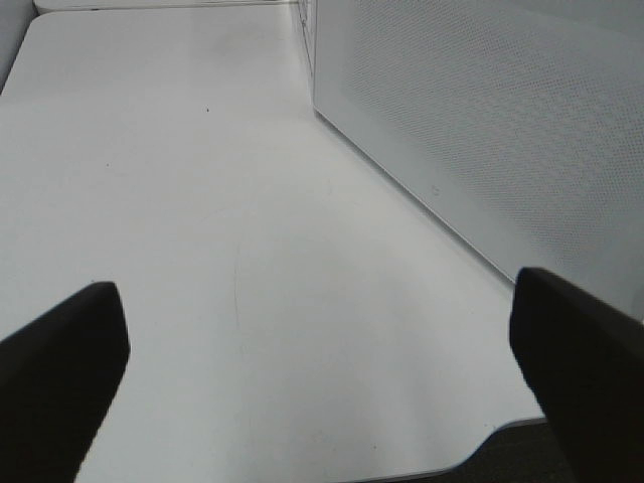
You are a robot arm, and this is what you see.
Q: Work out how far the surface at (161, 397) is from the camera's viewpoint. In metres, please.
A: Somewhere near 0.345 m.
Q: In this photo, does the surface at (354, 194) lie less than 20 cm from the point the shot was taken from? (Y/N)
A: N
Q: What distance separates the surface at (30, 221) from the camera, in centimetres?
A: It's about 44.4 cm away.
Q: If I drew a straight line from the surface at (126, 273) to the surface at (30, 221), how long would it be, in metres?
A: Best guess: 0.111 m.
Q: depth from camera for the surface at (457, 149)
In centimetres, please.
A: The camera is 38.7 cm from the surface at (457, 149).
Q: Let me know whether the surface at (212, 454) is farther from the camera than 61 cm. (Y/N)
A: N
